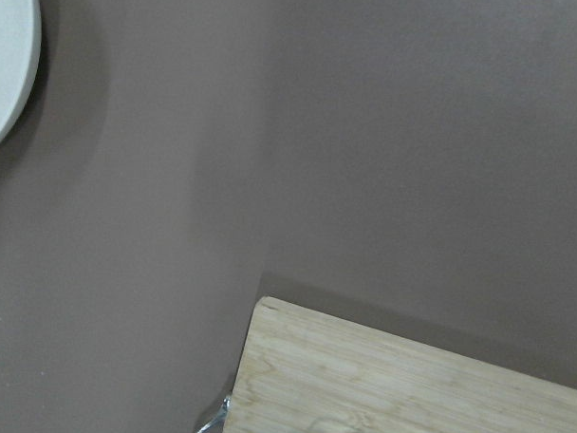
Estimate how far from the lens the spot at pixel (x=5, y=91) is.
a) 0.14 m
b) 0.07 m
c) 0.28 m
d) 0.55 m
c
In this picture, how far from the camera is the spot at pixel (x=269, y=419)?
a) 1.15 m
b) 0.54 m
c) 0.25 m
c
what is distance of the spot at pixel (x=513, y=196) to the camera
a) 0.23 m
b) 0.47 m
a
